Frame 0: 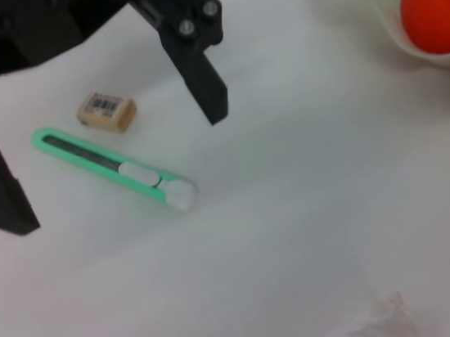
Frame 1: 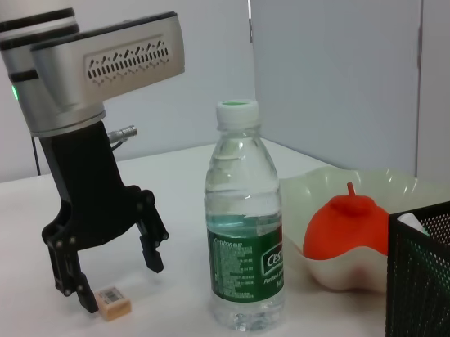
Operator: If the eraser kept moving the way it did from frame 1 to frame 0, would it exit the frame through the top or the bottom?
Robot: the top
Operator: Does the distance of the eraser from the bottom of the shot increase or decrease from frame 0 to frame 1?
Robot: decrease
